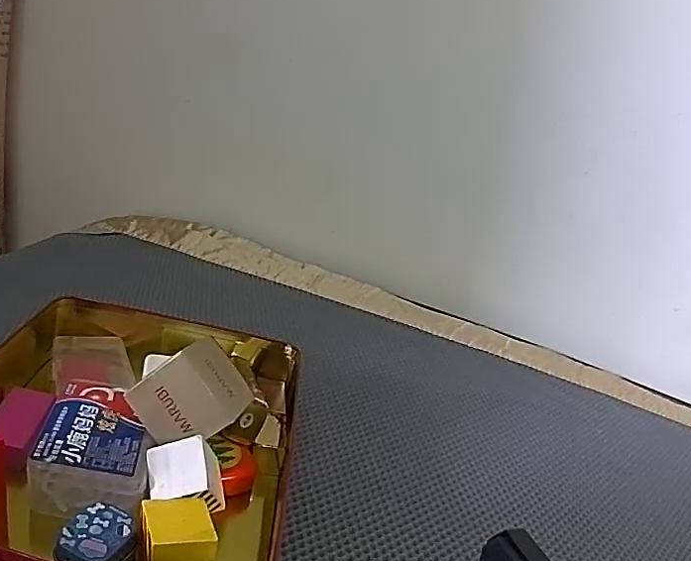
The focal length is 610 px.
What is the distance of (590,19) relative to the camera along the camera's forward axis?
23.12 inches

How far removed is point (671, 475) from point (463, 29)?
48.9 centimetres

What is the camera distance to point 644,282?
25.18 inches

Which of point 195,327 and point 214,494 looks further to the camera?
point 195,327

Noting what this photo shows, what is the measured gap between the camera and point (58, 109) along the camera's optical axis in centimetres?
82.8

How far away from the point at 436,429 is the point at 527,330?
276 millimetres

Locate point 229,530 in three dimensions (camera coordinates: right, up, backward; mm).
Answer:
(-61, -137, -314)

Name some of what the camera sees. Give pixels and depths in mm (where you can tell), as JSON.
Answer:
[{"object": "beige box", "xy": [192, 402], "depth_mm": 306}, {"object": "magenta block", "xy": [24, 421]}, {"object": "white cube", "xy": [181, 469], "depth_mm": 286}, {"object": "small blue patterned tin", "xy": [93, 534], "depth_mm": 252}, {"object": "yellow cube", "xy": [177, 538], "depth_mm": 253}, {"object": "blue label", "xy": [86, 461], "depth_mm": 276}]

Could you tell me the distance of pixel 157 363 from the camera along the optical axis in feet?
1.32

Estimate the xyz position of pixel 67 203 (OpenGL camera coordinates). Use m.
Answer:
(-0.415, 0.125, -0.868)

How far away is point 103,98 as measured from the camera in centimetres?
79.8

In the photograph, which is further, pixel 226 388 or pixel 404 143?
pixel 404 143

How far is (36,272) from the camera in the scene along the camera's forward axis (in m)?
0.58

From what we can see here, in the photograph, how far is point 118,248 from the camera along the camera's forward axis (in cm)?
68.7

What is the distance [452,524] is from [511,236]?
39.1 cm

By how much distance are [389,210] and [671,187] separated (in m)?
0.33

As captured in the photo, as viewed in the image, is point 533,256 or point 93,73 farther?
point 93,73

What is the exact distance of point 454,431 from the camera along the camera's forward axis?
1.547ft
